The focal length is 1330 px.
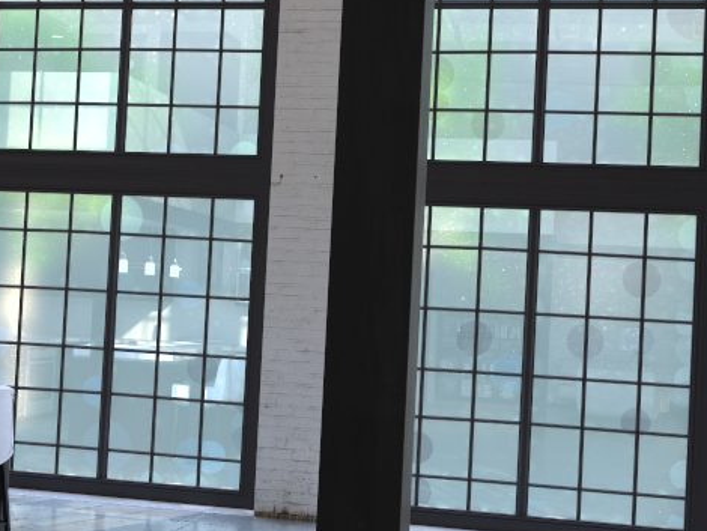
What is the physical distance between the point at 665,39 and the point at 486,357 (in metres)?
2.45

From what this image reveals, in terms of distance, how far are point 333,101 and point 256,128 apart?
2.33 feet

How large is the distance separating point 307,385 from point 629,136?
2748 mm

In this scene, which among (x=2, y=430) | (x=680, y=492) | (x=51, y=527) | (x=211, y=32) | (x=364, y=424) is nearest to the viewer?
(x=364, y=424)

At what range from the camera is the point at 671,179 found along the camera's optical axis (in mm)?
9031

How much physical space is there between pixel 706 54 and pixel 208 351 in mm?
3963

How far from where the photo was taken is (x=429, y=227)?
9.33 m

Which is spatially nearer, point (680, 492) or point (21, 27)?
point (680, 492)

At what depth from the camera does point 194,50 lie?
965 cm

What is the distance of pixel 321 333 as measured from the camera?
9.11m

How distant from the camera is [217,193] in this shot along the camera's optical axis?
31.3ft

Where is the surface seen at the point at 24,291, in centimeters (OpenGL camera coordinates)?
(-245, -19, -981)

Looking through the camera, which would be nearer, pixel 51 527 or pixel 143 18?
pixel 51 527

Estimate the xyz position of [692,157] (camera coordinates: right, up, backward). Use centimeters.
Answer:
(225, 72, -907)

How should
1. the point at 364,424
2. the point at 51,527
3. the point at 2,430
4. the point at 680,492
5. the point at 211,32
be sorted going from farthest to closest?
the point at 211,32
the point at 680,492
the point at 51,527
the point at 2,430
the point at 364,424

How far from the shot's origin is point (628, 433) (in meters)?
9.08

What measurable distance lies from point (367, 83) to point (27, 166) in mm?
7657

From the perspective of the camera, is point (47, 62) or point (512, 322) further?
point (47, 62)

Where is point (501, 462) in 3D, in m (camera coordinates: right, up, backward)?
(1.00, -1.34, -9.21)

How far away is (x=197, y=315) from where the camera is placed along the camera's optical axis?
9.59m

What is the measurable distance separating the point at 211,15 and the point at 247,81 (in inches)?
22.3

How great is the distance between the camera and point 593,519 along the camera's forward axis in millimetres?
9097

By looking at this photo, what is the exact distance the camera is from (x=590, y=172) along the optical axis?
9115 millimetres
